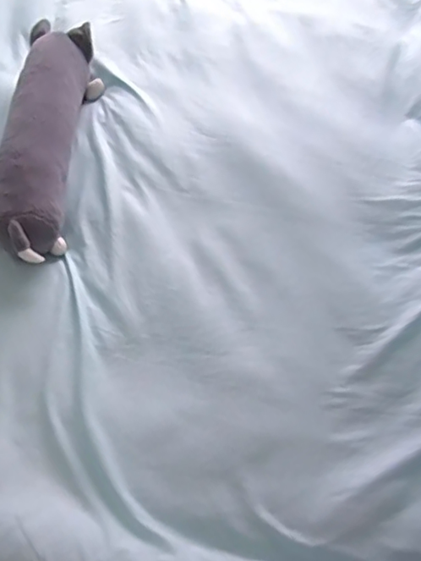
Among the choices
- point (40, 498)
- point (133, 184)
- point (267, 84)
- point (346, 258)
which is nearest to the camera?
point (40, 498)

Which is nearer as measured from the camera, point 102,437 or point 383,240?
point 102,437

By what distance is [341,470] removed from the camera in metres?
0.761

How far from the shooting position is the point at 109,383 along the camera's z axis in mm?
857

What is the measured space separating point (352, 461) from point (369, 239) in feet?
1.405

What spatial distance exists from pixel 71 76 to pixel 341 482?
0.985 metres

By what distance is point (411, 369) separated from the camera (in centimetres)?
84.6

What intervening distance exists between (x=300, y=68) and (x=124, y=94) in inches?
16.56

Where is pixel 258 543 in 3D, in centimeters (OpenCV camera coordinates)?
(6.7, 37.0, 72.3)

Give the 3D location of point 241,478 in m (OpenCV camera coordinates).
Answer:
(0.046, 0.293, 0.766)

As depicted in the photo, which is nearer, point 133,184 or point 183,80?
point 133,184

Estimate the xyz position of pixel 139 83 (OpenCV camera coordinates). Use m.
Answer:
(-0.167, -0.467, 1.272)

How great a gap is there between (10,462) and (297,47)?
1.113m

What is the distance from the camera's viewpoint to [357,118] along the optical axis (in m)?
1.190

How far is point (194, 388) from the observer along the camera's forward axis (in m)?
0.850

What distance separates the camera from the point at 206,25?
4.523 feet

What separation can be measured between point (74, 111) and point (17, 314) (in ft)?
1.594

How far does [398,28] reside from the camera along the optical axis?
4.467 ft

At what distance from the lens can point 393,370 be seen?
842mm

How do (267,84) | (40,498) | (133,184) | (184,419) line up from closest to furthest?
(40,498) < (184,419) < (133,184) < (267,84)

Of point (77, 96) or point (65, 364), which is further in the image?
point (77, 96)

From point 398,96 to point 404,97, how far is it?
1.4 cm

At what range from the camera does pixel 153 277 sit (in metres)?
0.964
